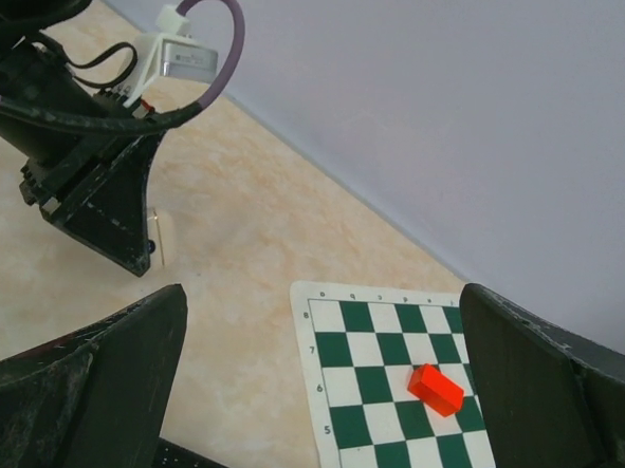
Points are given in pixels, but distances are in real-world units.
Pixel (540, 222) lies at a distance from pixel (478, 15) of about 0.257 m.
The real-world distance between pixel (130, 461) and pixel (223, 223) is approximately 0.388 m.
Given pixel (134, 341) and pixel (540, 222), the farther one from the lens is pixel (540, 222).
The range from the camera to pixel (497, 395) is 0.114 m.
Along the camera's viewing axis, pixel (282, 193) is 0.556 m out.
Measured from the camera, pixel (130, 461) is 0.109 m away.
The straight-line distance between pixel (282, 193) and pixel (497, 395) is 0.459 m.
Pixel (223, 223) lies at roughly 0.488 m from the camera.
